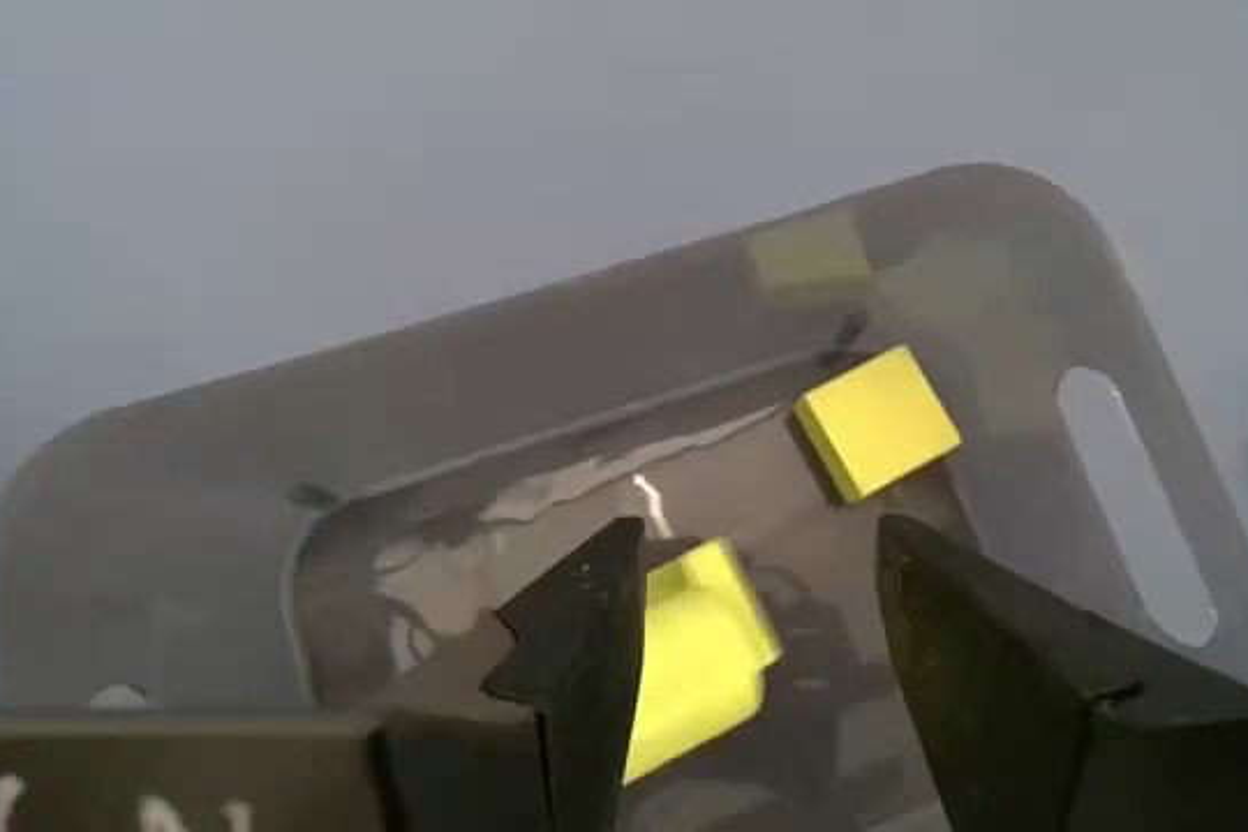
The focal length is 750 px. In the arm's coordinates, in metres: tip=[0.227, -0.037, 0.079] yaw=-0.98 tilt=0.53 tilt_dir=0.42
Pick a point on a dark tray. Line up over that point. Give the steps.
Dark tray: at (1029, 257)
Going straight down, the gripper lands at: (694, 554)
Gap right in the image ≈ 0.063 m
Gap up in the image ≈ 0.059 m
Image right, in the arm's axes = (cos(yaw), sin(yaw)) = (cos(-0.98), sin(-0.98)) = (0.557, -0.830)
Image up, in the arm's axes = (-sin(yaw), cos(yaw)) = (0.830, 0.557)
Move = gap right × image right + gap up × image up = 0.063 × (0.557, -0.830) + 0.059 × (0.830, 0.557) = (0.084, -0.019) m
Goal = tip + move = (0.227, -0.037) + (0.084, -0.019) = (0.311, -0.056) m
Distance to move = √(0.084² + (-0.019)²) = 0.086 m
Lined up already (within 0.02 m)? 0.086 ≥ 0.02, so no
